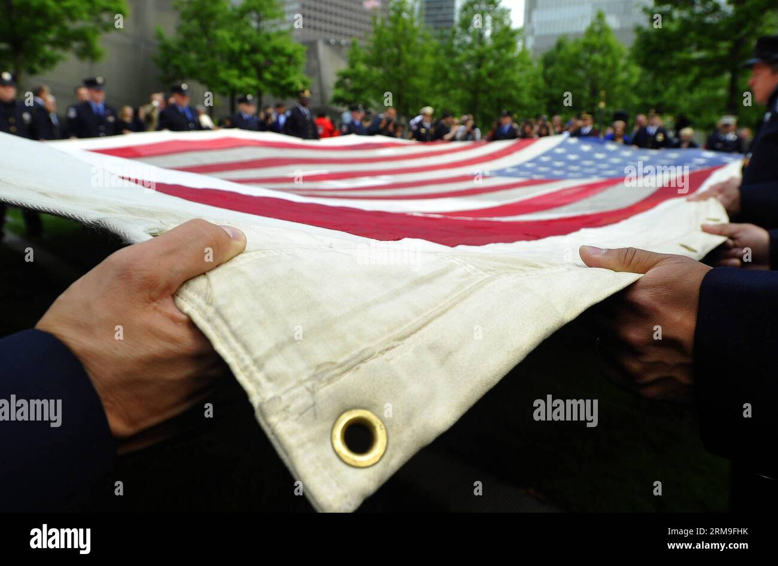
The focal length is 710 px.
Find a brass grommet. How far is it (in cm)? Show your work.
Pixel: (370, 426)
Opposite edges: (349, 410), (370, 465)
Apparent span = √((370 − 349)² + (465 − 410)²) = 59 px
True span ≈ 2.7 cm
Distance = focal length × true span ÷ apparent span = 710 × 2.7 ÷ 59 = 32.5 cm
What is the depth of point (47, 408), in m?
0.321
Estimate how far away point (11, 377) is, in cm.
32.7
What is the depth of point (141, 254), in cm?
35.1
